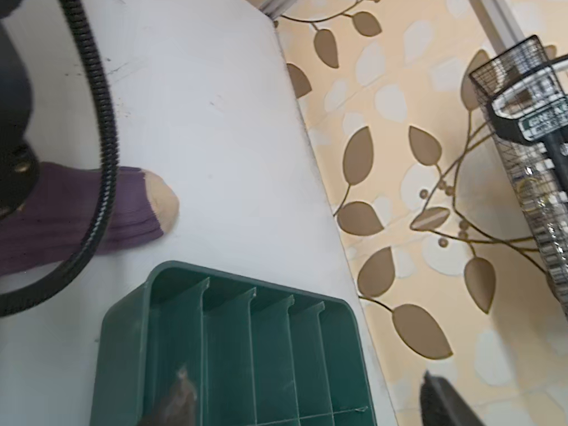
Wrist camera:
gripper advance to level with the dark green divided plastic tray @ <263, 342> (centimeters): 24.6
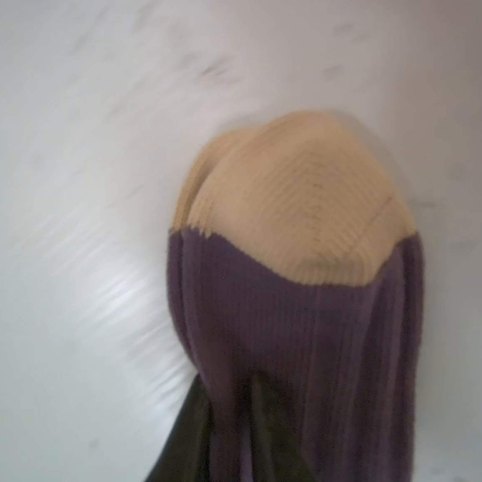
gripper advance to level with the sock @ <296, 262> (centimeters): 1.7
